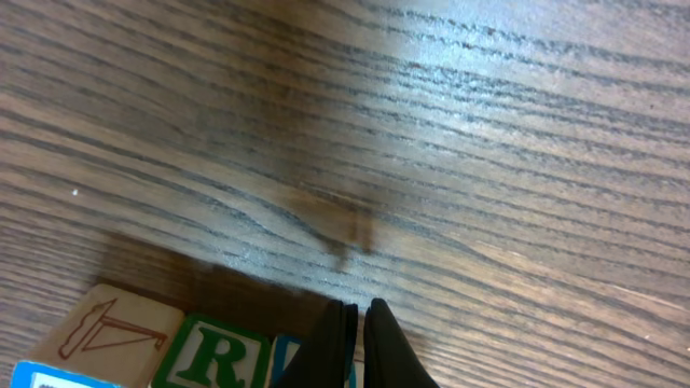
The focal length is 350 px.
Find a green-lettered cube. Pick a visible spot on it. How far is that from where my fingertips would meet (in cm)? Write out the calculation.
Where the fingertips would meet: at (342, 318), depth: about 9.5 cm
Green-lettered cube: at (219, 354), depth: about 10.7 cm
Ahead = object depth - fingertip depth = 10.7 - 9.5 = 1.2 cm
Right of the fingertips: about -3.8 cm
Down from the fingertips: about 1.5 cm
Straight-line distance = sqrt(ahead^2 + right^2 + down^2) = sqrt(1.2^2 + (-3.8)^2 + 1.5^2) = 4.3 cm
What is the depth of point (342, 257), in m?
0.11
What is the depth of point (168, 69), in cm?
8.9
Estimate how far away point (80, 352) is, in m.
0.09
